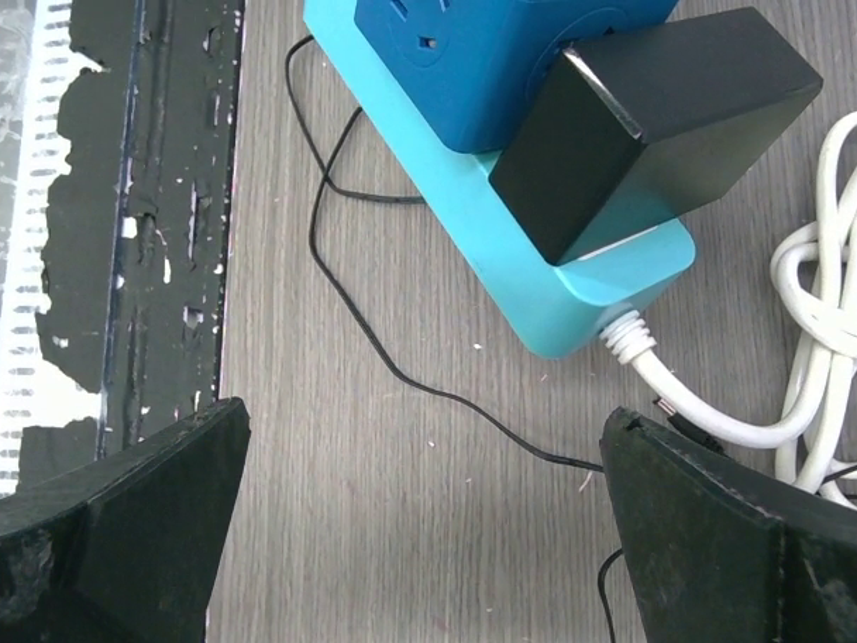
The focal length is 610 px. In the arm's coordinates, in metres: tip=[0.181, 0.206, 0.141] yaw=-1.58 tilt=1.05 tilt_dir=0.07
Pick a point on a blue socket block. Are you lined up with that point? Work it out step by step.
Blue socket block: pixel (468, 50)
Going straight down, the gripper lands at: (462, 433)
Gap right in the image ≈ 0.014 m
Gap up in the image ≈ 0.080 m
Image right, in the arm's axes = (cos(yaw), sin(yaw)) = (cos(-1.58), sin(-1.58)) = (-0.009, -1.000)
Image up, in the arm's axes = (-sin(yaw), cos(yaw)) = (1.000, -0.009)
Move = gap right × image right + gap up × image up = 0.014 × (-0.009, -1.000) + 0.080 × (1.000, -0.009) = (0.080, -0.015) m
New position = tip + move = (0.181, 0.206) + (0.080, -0.015) = (0.261, 0.191) m
Length of the move = √(0.080² + (-0.015)²) = 0.081 m
Lined up (within 0.02 m)? 0.081 ≥ 0.02, so no
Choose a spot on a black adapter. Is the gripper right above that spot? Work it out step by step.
Black adapter: pixel (671, 99)
Going straight down, the gripper lands at: (462, 433)
Gap right in the image ≈ 0.055 m
Gap up in the image ≈ 0.065 m
Image right, in the arm's axes = (cos(yaw), sin(yaw)) = (cos(-1.58), sin(-1.58)) = (-0.009, -1.000)
Image up, in the arm's axes = (-sin(yaw), cos(yaw)) = (1.000, -0.009)
Move = gap right × image right + gap up × image up = 0.055 × (-0.009, -1.000) + 0.065 × (1.000, -0.009) = (0.065, -0.056) m
New position = tip + move = (0.181, 0.206) + (0.065, -0.056) = (0.246, 0.150) m
Length of the move = √(0.065² + (-0.056)²) = 0.086 m
Lined up (within 0.02 m)? 0.086 ≥ 0.02, so no
